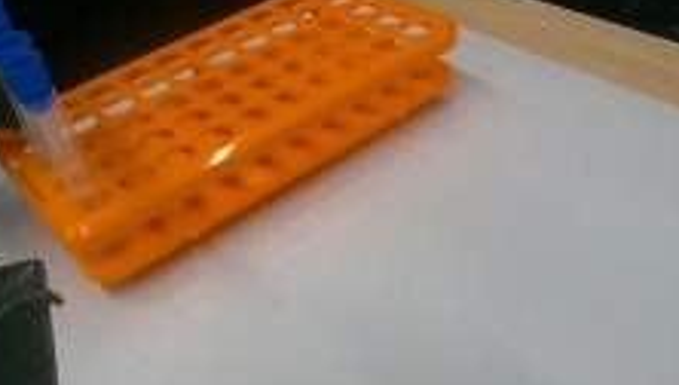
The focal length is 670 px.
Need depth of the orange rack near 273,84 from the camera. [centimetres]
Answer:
36.3 centimetres
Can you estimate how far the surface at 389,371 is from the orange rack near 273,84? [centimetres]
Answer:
17.3 centimetres
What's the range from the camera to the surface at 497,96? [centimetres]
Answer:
41.0 centimetres
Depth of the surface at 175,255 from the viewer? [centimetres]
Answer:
33.2 centimetres
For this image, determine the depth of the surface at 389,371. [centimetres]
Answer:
26.4 centimetres
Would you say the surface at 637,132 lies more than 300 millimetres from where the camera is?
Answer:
yes
